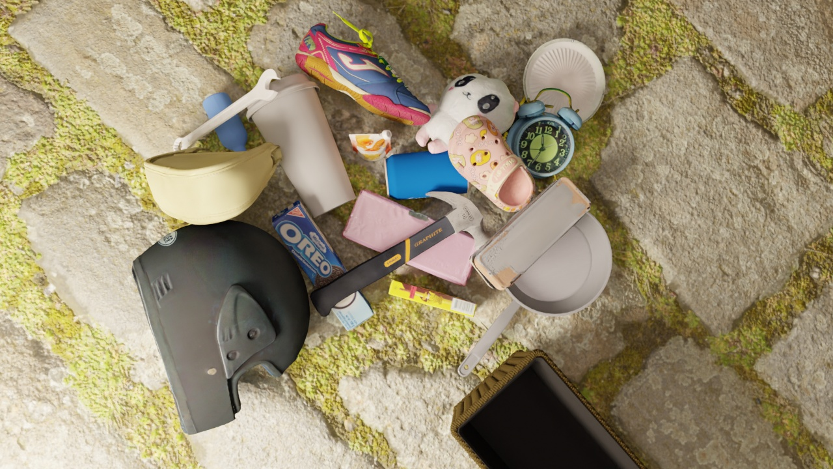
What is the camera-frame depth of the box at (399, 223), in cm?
102.6
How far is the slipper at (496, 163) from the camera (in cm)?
96.3
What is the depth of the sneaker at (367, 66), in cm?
97.5
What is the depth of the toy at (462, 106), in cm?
101.9
